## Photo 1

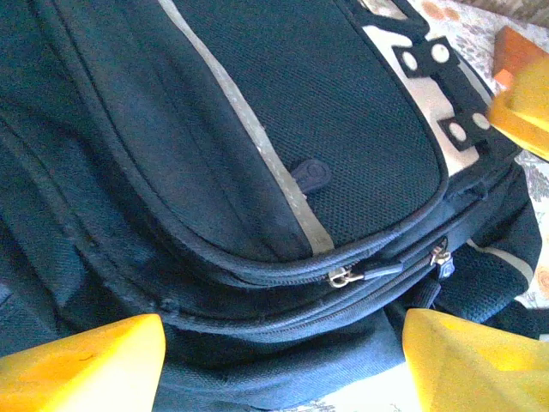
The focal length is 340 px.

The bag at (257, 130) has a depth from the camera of 13.8 centimetres.
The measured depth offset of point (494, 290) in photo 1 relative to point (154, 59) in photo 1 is 7.8 centimetres.
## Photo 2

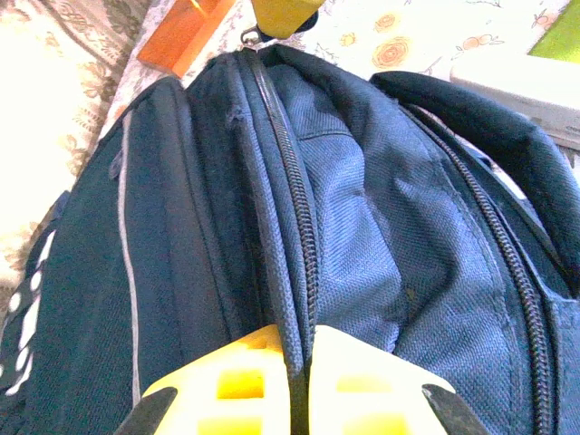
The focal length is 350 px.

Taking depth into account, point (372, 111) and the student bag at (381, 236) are 4.9 centimetres apart.
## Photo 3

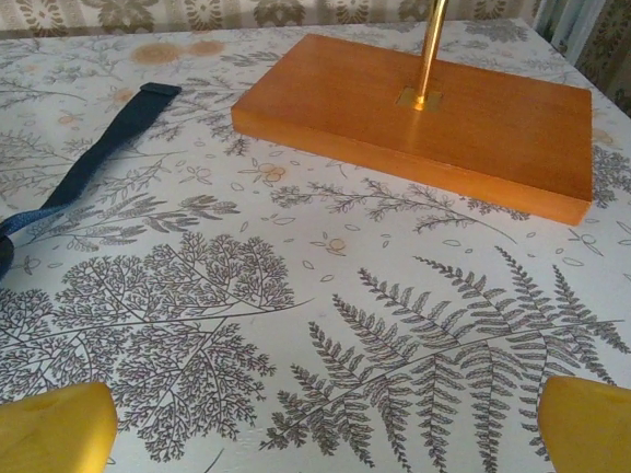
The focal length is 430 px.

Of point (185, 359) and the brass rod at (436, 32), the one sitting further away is the brass rod at (436, 32).
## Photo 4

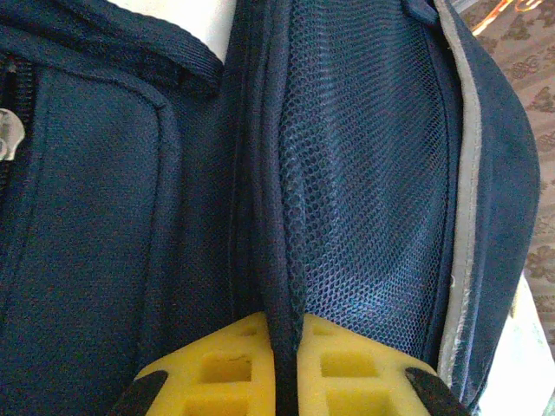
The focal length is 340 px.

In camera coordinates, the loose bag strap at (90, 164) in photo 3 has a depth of 25.2 centimetres.
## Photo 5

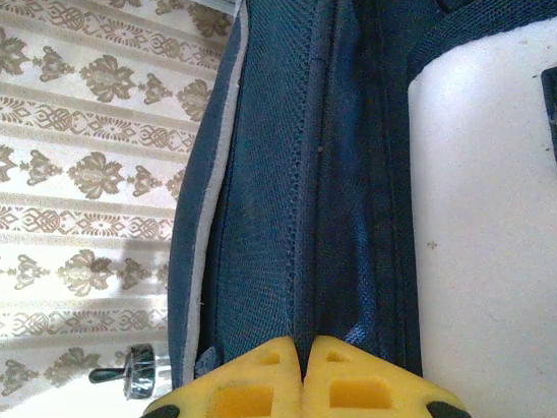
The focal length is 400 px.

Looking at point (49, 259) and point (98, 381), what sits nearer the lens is point (98, 381).
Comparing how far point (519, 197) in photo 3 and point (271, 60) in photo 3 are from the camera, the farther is point (271, 60) in photo 3.
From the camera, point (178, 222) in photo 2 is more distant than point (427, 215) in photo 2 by 2.3 centimetres.
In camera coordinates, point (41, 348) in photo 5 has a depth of 55.6 centimetres.
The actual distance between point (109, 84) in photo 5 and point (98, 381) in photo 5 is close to 39.9 centimetres.
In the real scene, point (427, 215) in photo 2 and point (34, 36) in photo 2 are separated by 61.8 centimetres, point to point.
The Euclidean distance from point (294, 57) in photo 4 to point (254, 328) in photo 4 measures 7.1 centimetres.
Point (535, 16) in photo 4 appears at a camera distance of 58.1 centimetres.
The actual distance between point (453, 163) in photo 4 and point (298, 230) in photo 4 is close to 9.3 centimetres.
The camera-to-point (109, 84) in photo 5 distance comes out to 58.4 centimetres.
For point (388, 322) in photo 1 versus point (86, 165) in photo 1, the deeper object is point (388, 322) in photo 1.
